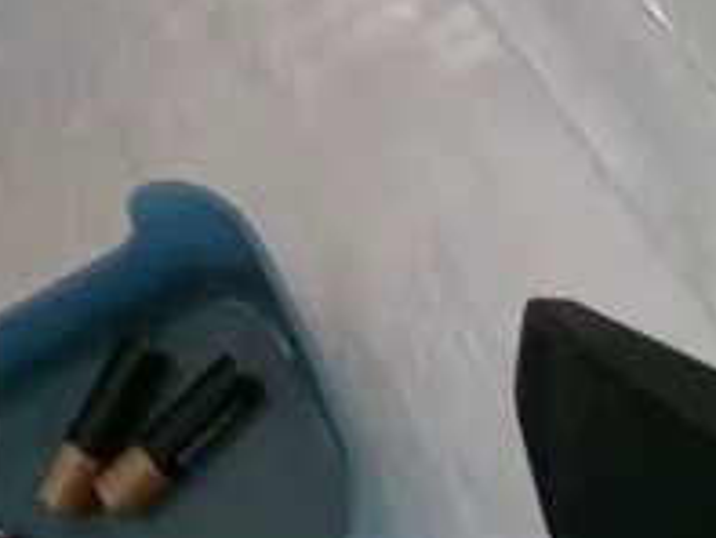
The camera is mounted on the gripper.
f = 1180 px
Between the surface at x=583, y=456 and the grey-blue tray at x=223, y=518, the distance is 8.6 in.
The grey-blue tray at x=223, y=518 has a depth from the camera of 12.0 in.
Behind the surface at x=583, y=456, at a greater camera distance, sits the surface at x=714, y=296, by 7.8 in.
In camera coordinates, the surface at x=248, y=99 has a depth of 13.6 in.
